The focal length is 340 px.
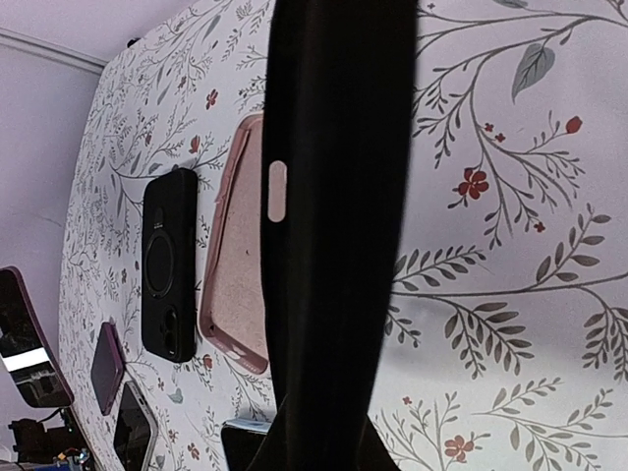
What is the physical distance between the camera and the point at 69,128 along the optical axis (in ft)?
1.863

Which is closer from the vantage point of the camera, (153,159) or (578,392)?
(578,392)

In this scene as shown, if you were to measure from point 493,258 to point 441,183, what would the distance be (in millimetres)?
38

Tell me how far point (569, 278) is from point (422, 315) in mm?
63

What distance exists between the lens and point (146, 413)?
0.272 meters

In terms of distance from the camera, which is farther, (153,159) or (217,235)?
(153,159)

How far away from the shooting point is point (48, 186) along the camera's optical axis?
0.562 m

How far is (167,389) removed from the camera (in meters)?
0.254

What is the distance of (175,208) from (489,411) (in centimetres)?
23.7

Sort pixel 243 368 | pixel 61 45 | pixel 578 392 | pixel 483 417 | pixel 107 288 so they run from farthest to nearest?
pixel 61 45
pixel 107 288
pixel 243 368
pixel 483 417
pixel 578 392

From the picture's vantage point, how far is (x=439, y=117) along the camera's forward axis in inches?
5.39

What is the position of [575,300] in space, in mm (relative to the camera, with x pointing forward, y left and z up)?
(97, -97, -24)

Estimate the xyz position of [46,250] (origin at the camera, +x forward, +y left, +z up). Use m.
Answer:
(0.580, 0.593, -0.033)

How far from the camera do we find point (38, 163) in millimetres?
534

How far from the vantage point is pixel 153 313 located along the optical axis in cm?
24.8

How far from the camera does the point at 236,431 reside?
18.0 centimetres

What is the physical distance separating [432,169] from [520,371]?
0.302 ft

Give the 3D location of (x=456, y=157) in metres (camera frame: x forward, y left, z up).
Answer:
(0.131, -0.061, 0.033)

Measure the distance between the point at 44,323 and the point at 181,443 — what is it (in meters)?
0.617

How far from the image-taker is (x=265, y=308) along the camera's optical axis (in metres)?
0.182

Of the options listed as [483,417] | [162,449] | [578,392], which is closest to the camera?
[578,392]

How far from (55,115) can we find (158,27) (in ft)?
1.240

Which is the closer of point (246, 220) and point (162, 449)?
point (246, 220)
